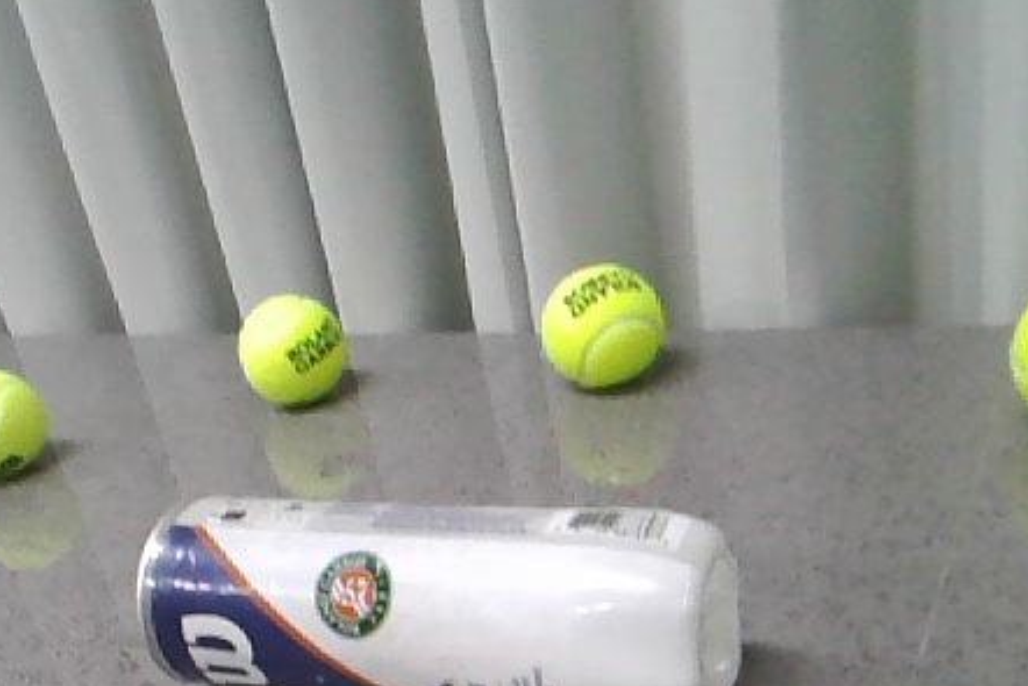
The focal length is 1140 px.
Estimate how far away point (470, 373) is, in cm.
72.5
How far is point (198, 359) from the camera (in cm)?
87.1
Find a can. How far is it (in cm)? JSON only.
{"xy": [584, 622], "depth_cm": 34.5}
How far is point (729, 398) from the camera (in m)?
0.609
